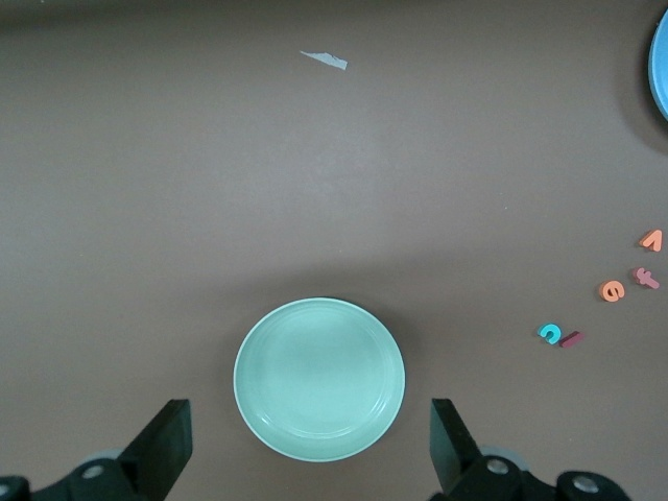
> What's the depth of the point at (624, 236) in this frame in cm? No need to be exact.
~48 cm
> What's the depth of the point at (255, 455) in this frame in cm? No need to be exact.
~50 cm
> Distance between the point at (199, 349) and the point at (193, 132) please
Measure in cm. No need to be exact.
~26 cm
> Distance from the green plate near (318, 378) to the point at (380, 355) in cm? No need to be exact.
~8 cm
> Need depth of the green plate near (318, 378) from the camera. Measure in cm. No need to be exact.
~49 cm
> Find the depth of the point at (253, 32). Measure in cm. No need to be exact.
~45 cm
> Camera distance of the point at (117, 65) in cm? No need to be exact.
~45 cm
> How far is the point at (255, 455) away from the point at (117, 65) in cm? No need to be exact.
~49 cm
